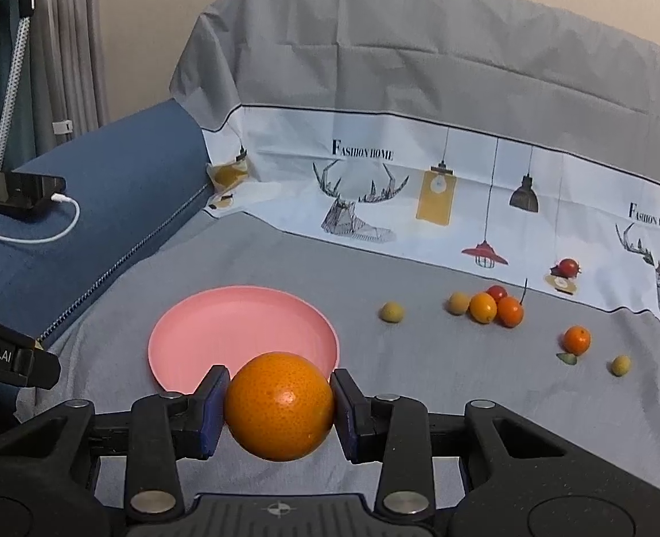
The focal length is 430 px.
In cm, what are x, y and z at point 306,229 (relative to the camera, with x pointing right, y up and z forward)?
(-3.8, 6.4, 70.0)

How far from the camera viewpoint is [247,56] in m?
0.732

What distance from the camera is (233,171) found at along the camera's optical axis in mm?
774

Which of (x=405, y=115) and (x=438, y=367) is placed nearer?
(x=438, y=367)

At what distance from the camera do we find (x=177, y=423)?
9.2 cm

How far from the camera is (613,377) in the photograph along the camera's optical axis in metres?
0.462

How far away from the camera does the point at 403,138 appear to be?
74.3cm

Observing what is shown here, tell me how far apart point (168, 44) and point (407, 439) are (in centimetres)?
112.7

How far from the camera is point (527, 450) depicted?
79 mm

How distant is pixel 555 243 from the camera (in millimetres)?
701

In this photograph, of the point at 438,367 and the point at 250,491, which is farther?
the point at 438,367

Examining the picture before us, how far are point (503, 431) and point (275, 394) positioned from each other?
6.3 cm

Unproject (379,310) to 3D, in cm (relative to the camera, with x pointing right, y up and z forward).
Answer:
(6.4, -5.3, 54.9)

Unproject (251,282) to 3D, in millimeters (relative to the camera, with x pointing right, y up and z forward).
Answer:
(-104, -19, 566)

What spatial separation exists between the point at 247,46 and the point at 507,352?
681 millimetres

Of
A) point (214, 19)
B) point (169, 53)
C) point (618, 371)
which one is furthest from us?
point (169, 53)

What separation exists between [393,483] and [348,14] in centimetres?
80.4

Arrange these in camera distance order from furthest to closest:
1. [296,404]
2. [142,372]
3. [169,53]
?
[169,53]
[142,372]
[296,404]

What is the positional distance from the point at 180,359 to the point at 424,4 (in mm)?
710

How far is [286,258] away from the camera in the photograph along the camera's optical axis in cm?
62.9

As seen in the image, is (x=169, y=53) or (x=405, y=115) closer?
(x=405, y=115)

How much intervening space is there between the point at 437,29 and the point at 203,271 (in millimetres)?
582

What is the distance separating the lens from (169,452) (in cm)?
6.9
